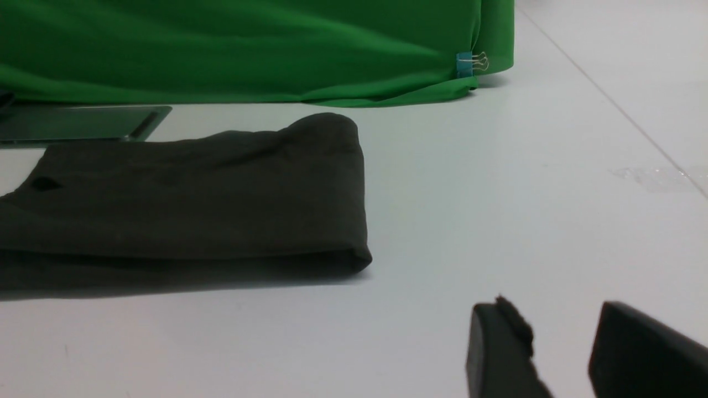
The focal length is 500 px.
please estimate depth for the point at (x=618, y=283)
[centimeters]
Maybe 36.2 centimeters.
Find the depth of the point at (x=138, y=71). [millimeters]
It's 665 millimeters away.
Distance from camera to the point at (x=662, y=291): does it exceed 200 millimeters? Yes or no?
Yes.
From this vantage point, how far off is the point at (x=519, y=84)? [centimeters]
It's roughly 69.7 centimeters from the lens.
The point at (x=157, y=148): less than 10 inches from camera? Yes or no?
No.
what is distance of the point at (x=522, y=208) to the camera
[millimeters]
446 millimeters.
